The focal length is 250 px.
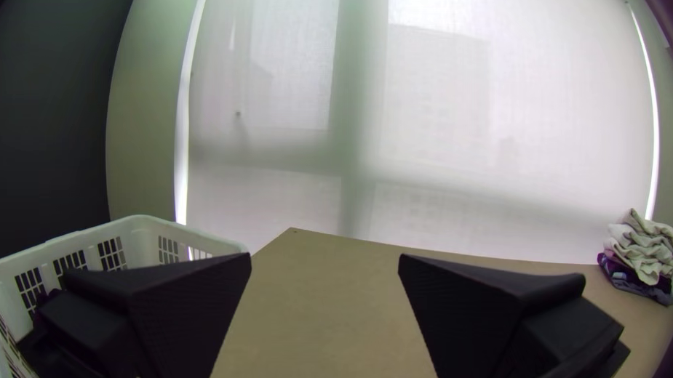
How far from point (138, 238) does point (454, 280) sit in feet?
2.410

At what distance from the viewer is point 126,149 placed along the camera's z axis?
735 mm

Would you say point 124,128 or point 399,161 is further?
point 124,128

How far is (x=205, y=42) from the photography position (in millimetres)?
622

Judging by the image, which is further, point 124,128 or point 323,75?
point 124,128

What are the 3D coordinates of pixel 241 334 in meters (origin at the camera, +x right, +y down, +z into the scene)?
(-0.104, 0.162, 0.232)

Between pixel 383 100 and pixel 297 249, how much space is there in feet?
1.321

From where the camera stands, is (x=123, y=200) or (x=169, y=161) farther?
(x=123, y=200)

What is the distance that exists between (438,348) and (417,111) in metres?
0.584

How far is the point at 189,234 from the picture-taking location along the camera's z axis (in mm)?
504

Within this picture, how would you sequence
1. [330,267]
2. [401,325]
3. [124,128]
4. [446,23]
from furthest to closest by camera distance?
[124,128] → [446,23] → [330,267] → [401,325]

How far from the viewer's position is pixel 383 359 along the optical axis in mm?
218

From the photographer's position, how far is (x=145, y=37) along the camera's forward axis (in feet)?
2.113

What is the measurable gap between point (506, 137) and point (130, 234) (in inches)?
40.33

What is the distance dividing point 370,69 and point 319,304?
535 mm

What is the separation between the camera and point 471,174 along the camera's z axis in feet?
1.876

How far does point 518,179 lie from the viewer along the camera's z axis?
54.1 cm

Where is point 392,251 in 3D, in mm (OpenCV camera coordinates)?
(120, 133, 514)

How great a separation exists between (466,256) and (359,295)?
0.995ft

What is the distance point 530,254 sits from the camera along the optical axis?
0.551 m

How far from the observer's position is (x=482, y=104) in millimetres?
533

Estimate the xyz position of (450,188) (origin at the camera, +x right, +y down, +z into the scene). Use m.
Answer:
(0.288, -0.002, 0.591)

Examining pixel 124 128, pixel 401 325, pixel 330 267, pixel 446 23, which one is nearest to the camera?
pixel 401 325
